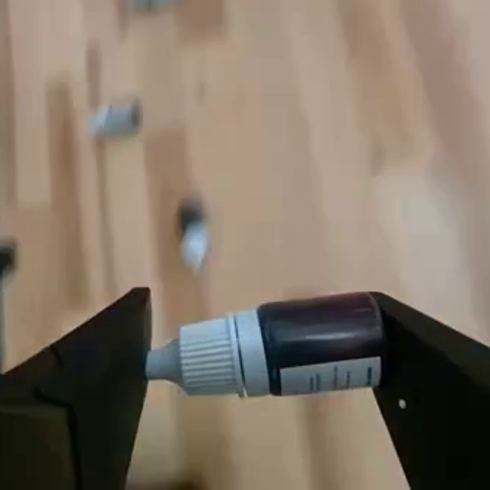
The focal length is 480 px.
Estimate the camera's range to the small bottle @ <295, 346>. Roughly is fine. Tell me briefly.
Measured from the camera, the small bottle @ <295, 346> is 0.09 m away.
